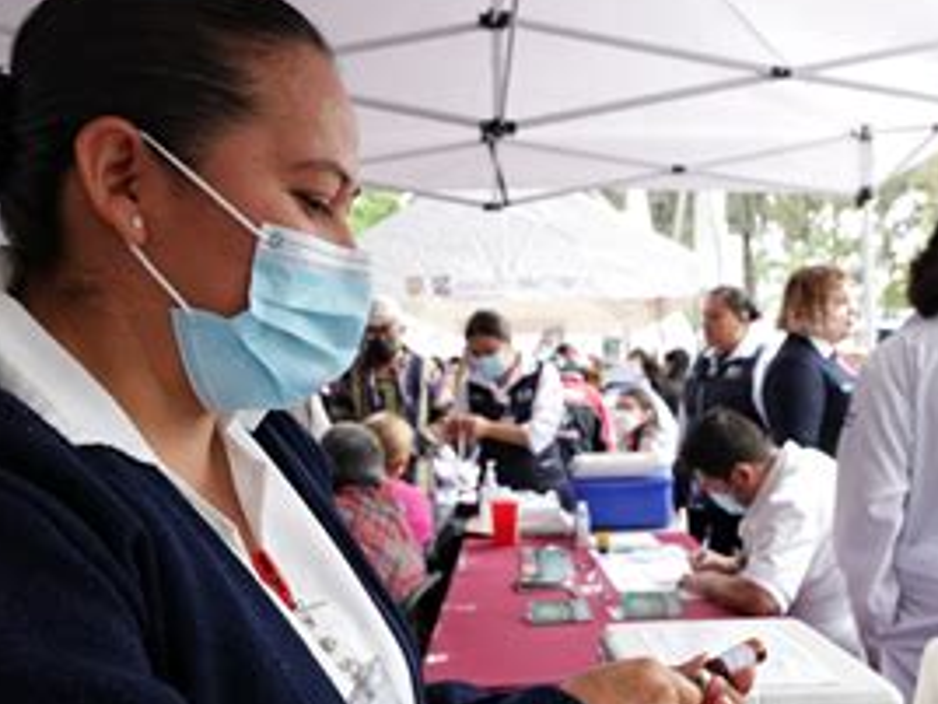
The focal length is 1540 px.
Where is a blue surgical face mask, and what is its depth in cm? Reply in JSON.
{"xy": [274, 316], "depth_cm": 101.2}
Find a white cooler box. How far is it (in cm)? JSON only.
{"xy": [771, 702], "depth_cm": 142.0}
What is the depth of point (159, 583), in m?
0.857
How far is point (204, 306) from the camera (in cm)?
97.9
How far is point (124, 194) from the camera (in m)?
0.943
